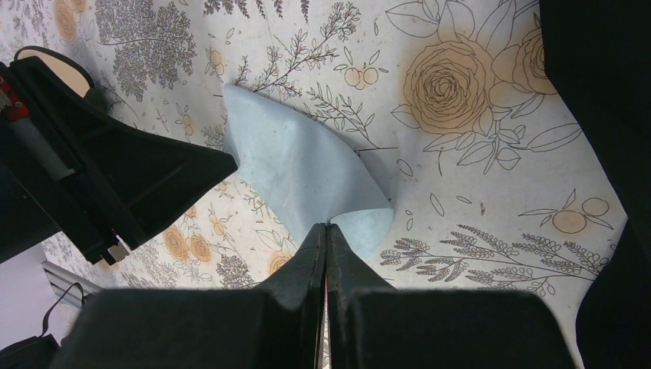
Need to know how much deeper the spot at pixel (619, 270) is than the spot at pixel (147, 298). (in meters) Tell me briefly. Something like 0.099 m.
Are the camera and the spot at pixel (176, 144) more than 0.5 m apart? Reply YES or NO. NO.
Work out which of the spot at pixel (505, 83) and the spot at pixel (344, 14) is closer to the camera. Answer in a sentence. The spot at pixel (505, 83) is the nearer one.
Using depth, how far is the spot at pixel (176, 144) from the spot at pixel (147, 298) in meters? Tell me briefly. Estimated: 0.183 m.
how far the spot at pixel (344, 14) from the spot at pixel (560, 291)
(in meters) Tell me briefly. Straight line: 0.166 m.
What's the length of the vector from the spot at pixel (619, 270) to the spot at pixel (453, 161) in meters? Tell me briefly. Roughly 0.077 m in a straight line.
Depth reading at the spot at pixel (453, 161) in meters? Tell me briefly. Roughly 0.158 m.
